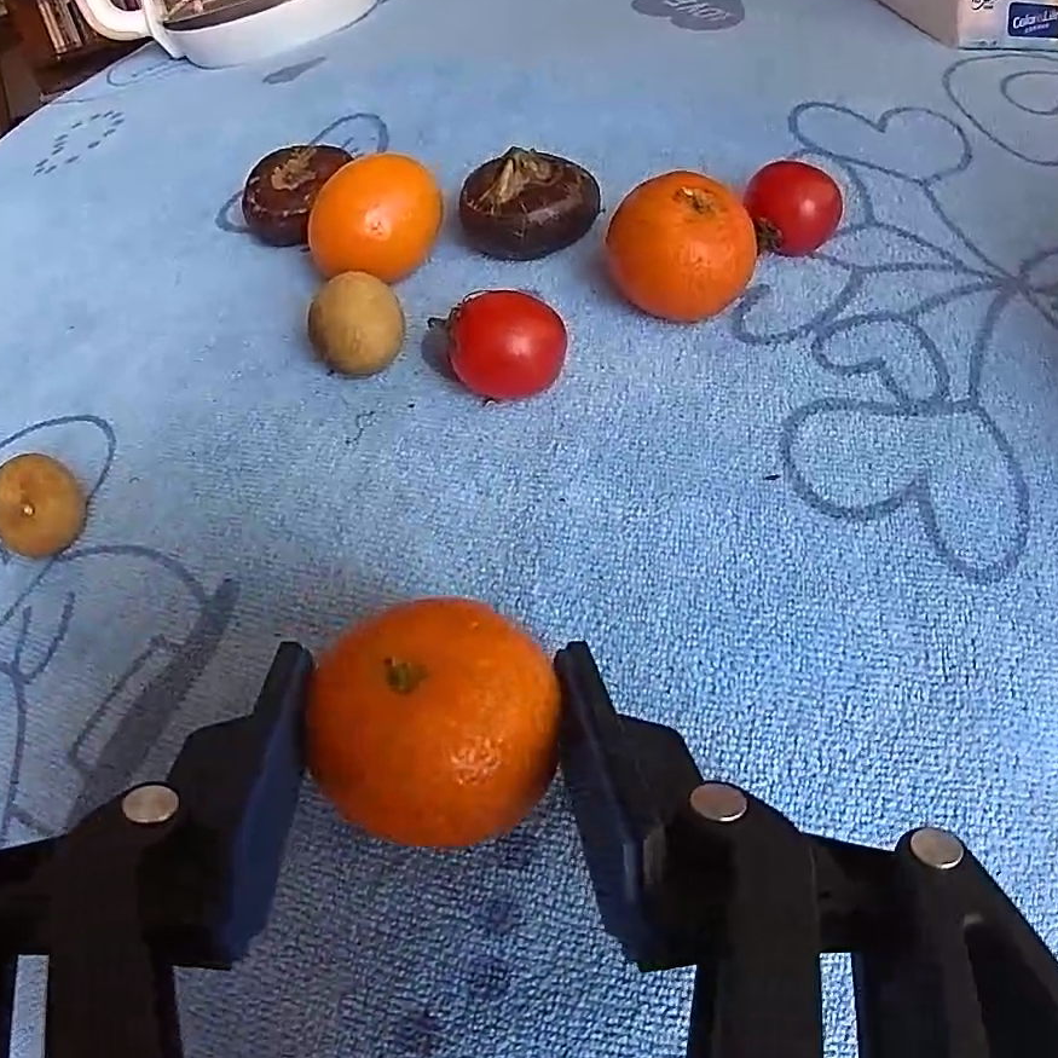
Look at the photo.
Suppose the mandarin at pixel (432,718) and the small brown fruit at pixel (35,506) were shifted, keeping their distances from the camera, so it looked straight through both. Which would be in front, the mandarin at pixel (432,718) or the small brown fruit at pixel (35,506)?
Answer: The mandarin
Suppose I rotate this shot 90° clockwise to make it portrait. Will the small brown fruit at pixel (35,506) sit lower or higher in the frame than the mandarin at pixel (432,718)?
Answer: Higher
If a wiper moved rightward across the whole photo, which would it pass later, the mandarin at pixel (432,718) or the small brown fruit at pixel (35,506)?
Answer: The mandarin
